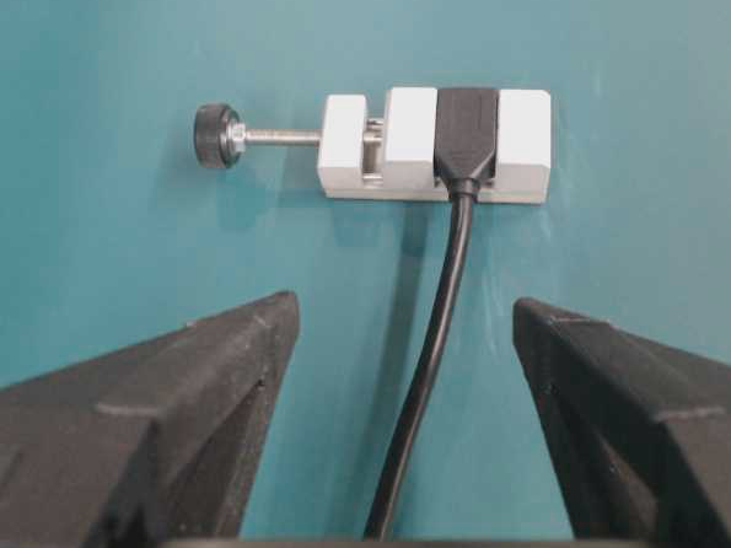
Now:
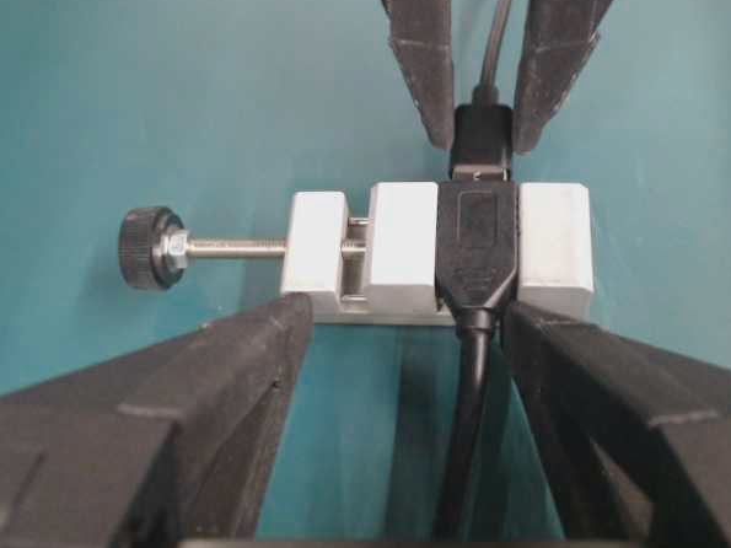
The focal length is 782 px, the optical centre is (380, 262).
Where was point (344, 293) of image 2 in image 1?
[364, 171]
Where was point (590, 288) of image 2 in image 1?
[549, 165]
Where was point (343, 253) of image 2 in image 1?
[364, 142]
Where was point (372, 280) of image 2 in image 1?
[386, 158]
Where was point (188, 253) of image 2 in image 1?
[246, 140]
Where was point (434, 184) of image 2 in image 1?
[434, 89]
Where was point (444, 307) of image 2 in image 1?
[440, 183]
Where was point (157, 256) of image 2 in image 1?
[223, 141]
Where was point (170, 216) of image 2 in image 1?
[231, 112]
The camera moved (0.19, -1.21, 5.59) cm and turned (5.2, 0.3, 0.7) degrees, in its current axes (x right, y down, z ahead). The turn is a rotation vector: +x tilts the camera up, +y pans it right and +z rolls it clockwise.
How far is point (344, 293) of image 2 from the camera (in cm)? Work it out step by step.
Match in image 1: (364, 171)
Lens distortion: small
Without the rotation = (364, 171) rotated by (-5.2, -0.3, -0.7) degrees = (359, 243)
Shift in y = 243 − 293 = -50 px
Pixels from centre = 243 − 262 = -19 px
Depth = (focal length × move down − pixels from centre × move ahead) / shift = (782 × (-1.21) − (-19) × 5.59) / (-50) = (-946.22 − (-106.21)) / (-50) = -840.01 / (-50) = 16.8 cm
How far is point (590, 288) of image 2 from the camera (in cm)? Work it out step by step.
Match in image 1: (549, 165)
Lens distortion: small
Without the rotation = (549, 165) rotated by (-5.2, -0.3, -0.7) degrees = (543, 235)
Shift in y = 235 − 288 = -53 px
Pixels from centre = 235 − 262 = -27 px
Depth = (focal length × move down − pixels from centre × move ahead) / shift = (782 × (-1.21) − (-27) × 5.59) / (-53) = (-946.22 − (-150.93)) / (-53) = -795.29 / (-53) = 15.0 cm
